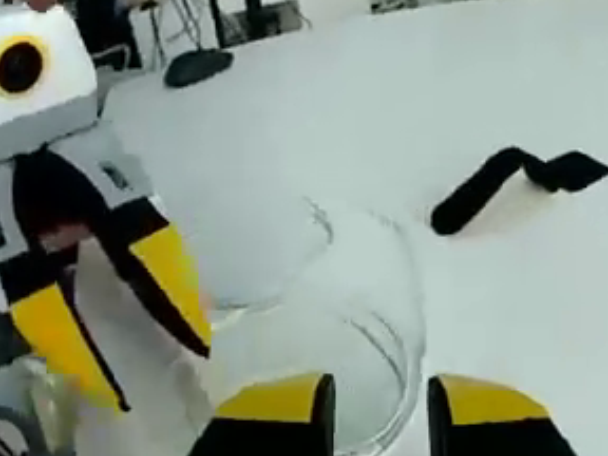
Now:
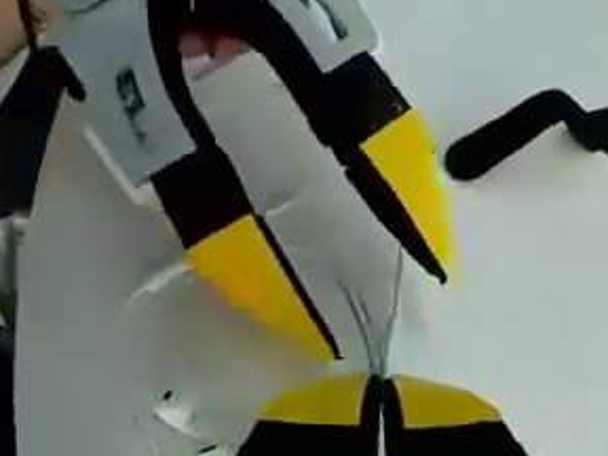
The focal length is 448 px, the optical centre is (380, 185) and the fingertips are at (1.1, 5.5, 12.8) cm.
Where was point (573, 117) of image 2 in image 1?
[531, 166]
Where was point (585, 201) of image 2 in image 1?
[556, 231]
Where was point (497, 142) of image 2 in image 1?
[470, 199]
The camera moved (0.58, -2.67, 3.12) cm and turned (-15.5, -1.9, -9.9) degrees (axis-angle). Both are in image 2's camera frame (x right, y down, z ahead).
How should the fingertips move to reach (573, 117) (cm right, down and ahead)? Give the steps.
Same point in image 1: (531, 166)
Lens distortion: too large to triangulate
Estimated depth: about 22.0 cm
Right of the camera: about 10.2 cm
Down from the camera: about -3.6 cm
Offset = (right, down, depth) - fingertips = (10.2, -3.6, 22.0) - (1.1, 5.5, 12.8) = (9.1, -9.1, 9.2) cm
Between the fingers? no
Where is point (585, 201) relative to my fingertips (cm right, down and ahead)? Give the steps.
Same point in image 1: (556, 231)
Lens distortion: too large to triangulate
Estimated depth: about 19.3 cm
Right of the camera: about 9.6 cm
Down from the camera: about 0.8 cm
Offset = (right, down, depth) - fingertips = (9.6, 0.8, 19.3) - (1.1, 5.5, 12.8) = (8.5, -4.7, 6.5) cm
Between the fingers? no
